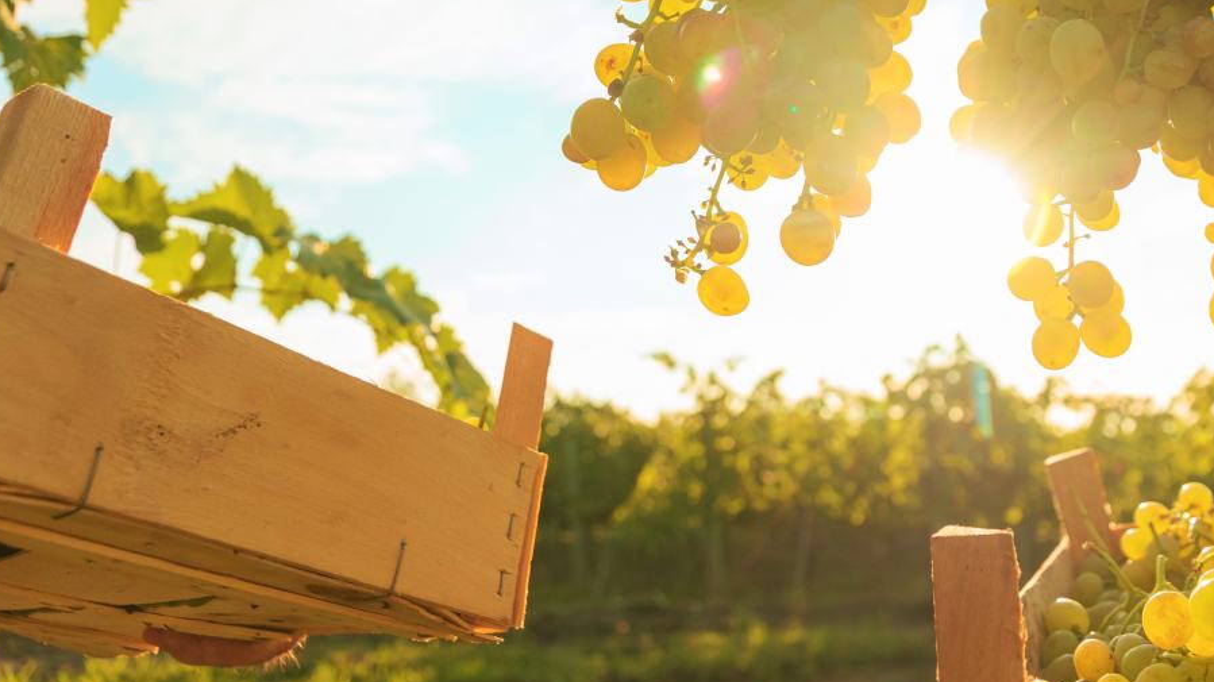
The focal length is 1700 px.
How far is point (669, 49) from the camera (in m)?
0.678
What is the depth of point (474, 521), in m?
0.691
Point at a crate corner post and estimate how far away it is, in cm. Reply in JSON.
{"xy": [523, 432], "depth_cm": 73.5}
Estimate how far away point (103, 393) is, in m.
0.568
